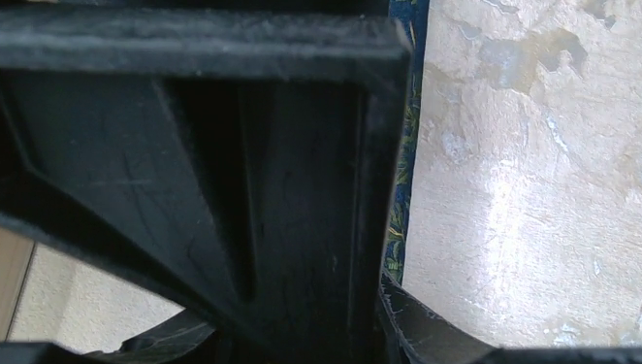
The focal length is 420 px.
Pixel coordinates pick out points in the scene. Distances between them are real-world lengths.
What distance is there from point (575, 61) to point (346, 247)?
17.2cm

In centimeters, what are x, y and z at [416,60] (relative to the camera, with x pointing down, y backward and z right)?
(-5.4, -18.5, 4.2)

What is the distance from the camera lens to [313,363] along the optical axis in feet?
0.268

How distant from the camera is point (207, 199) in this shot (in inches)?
2.42

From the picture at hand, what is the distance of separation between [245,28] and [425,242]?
0.137m

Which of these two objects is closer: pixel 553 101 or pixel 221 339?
pixel 221 339

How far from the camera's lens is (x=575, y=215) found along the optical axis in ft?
0.536

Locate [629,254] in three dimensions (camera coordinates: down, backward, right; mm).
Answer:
(29, -158, 122)

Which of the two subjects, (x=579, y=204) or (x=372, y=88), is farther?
(x=579, y=204)

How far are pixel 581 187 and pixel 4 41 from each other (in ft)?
0.610

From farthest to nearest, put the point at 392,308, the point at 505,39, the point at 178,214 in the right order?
the point at 505,39 > the point at 392,308 > the point at 178,214

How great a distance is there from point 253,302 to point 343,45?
5.0 cm

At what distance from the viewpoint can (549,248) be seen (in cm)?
16.1

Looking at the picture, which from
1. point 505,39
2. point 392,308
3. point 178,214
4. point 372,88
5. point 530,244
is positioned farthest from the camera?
point 505,39

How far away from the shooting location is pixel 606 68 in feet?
0.585

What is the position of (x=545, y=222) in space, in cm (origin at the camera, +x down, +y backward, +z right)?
(1.6, -16.4, 9.1)

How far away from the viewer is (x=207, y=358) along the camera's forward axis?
0.070m

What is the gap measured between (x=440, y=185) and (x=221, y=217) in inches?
4.91

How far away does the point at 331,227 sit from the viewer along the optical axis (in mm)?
61

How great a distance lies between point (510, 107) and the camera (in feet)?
0.580

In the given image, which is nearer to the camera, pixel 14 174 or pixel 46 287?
pixel 14 174

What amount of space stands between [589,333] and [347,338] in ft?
0.417

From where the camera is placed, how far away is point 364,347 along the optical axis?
0.077m
